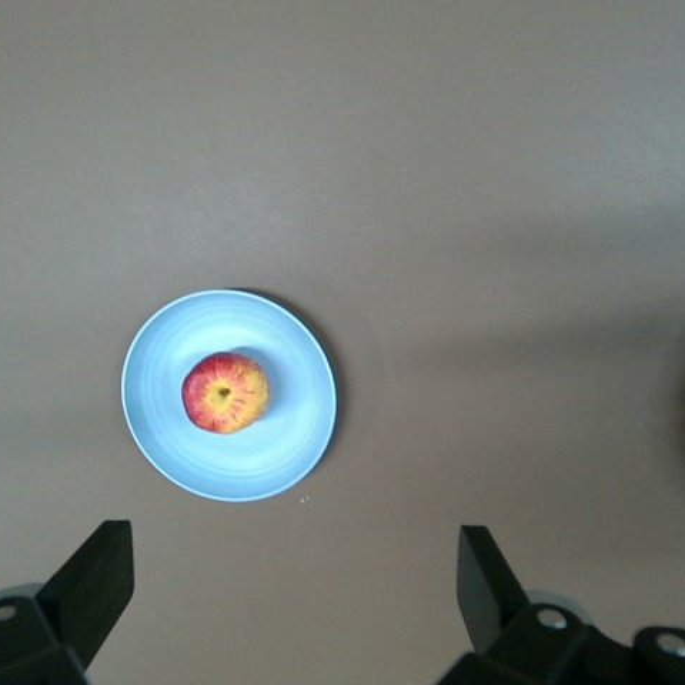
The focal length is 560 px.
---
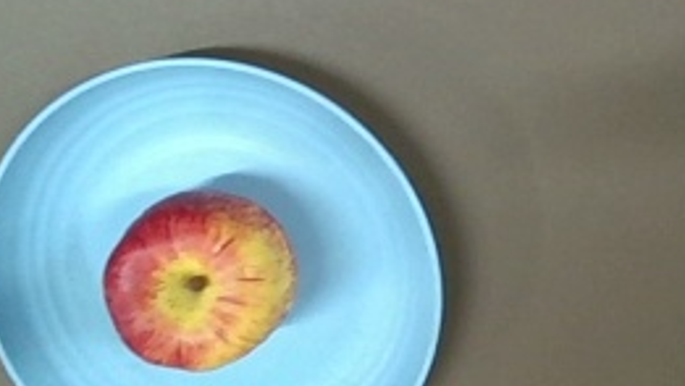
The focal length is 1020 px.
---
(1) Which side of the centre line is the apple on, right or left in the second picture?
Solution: left
